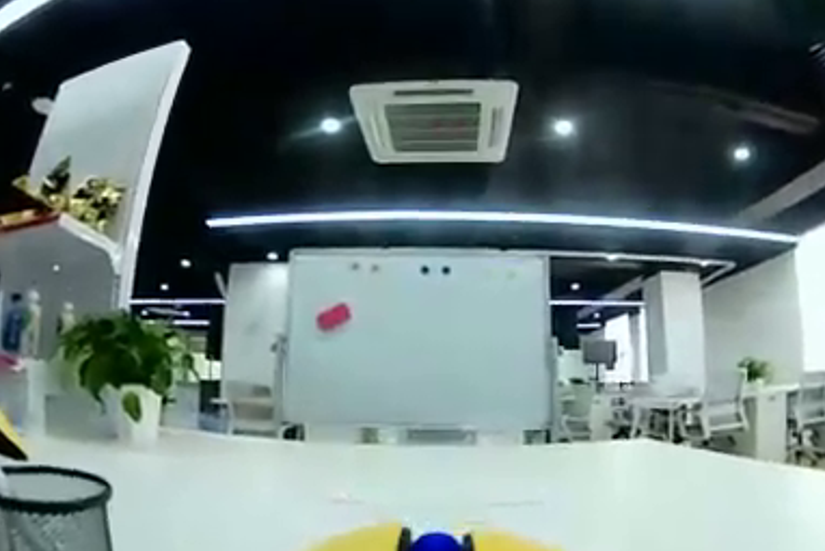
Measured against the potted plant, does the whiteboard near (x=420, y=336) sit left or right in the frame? right
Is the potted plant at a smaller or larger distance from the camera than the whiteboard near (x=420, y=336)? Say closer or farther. closer
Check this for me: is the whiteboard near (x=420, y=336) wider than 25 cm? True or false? true
